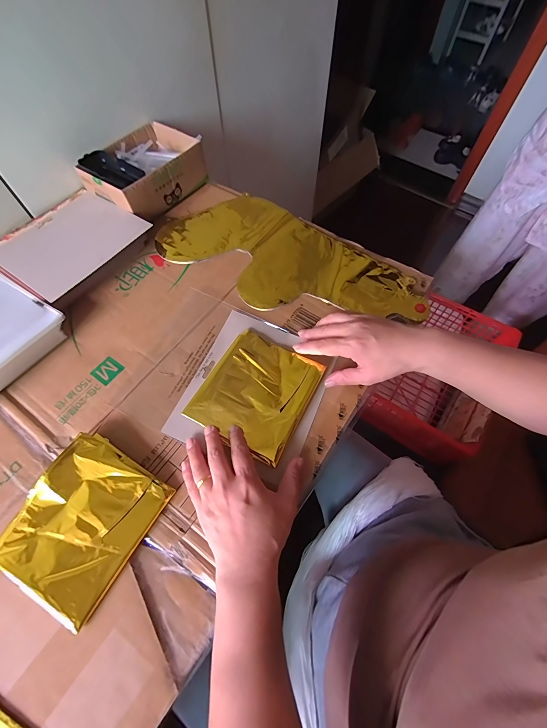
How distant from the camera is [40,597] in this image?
295 millimetres

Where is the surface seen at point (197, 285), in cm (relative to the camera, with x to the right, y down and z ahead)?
(-12.0, -12.4, 48.3)

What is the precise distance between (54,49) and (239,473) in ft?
2.67

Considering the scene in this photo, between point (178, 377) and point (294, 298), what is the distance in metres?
0.21

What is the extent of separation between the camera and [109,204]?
20.79 inches

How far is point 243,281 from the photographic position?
482 mm

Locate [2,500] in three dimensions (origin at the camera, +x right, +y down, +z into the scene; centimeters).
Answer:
(-30.5, 15.4, 34.6)

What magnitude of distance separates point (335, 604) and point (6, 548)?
375 mm

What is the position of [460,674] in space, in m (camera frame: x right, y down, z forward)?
(0.115, 0.192, 0.190)

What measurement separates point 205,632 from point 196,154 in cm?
69.2

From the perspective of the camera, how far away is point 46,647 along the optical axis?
282 millimetres

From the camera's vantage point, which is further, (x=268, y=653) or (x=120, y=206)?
(x=120, y=206)

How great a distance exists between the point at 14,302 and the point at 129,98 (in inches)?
20.45

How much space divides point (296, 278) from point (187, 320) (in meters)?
0.18

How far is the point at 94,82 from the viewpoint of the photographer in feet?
2.00

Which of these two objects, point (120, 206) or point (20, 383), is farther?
point (120, 206)

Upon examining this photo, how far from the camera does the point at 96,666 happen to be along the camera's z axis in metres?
0.28

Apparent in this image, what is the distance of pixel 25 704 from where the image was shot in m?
0.27

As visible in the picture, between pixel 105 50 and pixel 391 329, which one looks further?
pixel 105 50

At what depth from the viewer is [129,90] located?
25.02 inches

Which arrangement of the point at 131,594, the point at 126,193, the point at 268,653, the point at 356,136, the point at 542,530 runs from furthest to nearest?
the point at 356,136 → the point at 542,530 → the point at 126,193 → the point at 131,594 → the point at 268,653

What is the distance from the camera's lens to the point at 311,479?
35.0 cm

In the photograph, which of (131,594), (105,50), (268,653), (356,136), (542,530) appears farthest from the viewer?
(356,136)
